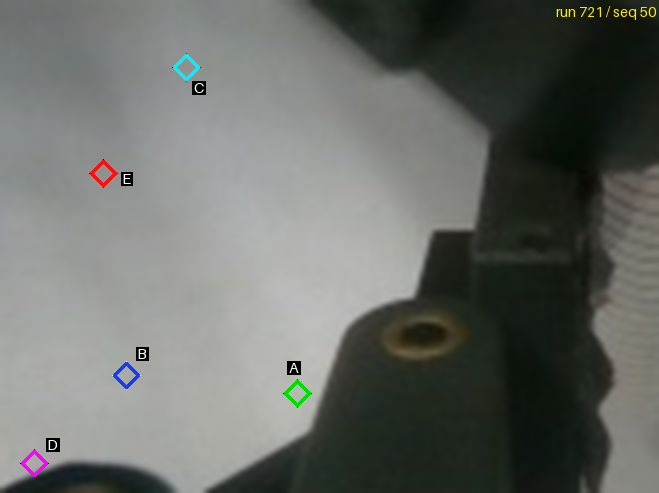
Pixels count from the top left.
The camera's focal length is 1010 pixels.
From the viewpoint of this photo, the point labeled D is 22.4 cm away.
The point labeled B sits 23.0 cm from the camera.
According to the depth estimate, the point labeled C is 27.3 cm from the camera.
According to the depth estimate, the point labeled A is 21.9 cm from the camera.
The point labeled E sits 26.0 cm from the camera.
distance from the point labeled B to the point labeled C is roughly 8.6 cm
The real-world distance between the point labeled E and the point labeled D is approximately 7.1 cm.
